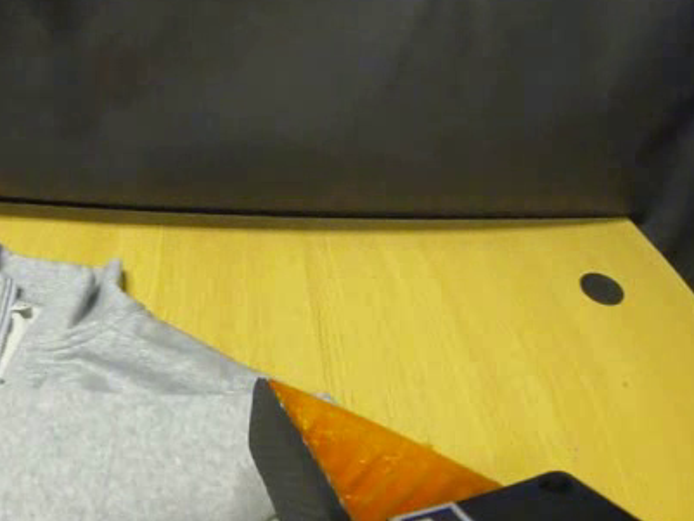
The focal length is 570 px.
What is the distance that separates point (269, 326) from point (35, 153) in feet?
1.01

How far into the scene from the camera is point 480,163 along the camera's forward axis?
2.002 feet

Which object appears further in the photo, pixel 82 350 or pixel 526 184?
pixel 526 184

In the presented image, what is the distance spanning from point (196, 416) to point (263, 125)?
324 mm

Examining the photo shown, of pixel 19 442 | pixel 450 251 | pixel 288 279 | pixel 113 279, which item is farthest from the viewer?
pixel 450 251

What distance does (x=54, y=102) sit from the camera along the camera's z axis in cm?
45.7

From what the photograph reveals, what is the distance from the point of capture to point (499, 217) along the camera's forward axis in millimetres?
683

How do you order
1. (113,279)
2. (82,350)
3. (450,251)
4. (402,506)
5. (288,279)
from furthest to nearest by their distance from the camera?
1. (450,251)
2. (288,279)
3. (113,279)
4. (82,350)
5. (402,506)

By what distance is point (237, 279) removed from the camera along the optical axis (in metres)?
0.53

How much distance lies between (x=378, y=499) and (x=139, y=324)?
34.2cm

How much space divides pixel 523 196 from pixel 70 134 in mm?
522

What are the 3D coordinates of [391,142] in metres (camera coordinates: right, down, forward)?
(0.051, -0.133, 0.570)

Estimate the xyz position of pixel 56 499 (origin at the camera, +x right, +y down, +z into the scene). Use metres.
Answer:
(-0.147, 0.165, 0.266)

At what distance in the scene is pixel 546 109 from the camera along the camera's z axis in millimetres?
585

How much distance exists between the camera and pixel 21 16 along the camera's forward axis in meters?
0.39

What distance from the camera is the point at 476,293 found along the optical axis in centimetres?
56.6

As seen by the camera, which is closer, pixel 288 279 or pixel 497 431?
pixel 497 431

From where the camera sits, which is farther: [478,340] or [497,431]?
[478,340]

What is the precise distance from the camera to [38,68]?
1.406 feet

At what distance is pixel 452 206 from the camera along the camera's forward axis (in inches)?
25.38

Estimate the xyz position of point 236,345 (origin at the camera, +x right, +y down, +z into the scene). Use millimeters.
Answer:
(-88, 80, 455)

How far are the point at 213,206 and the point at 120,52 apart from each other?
213mm

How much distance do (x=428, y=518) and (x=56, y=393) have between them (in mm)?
329
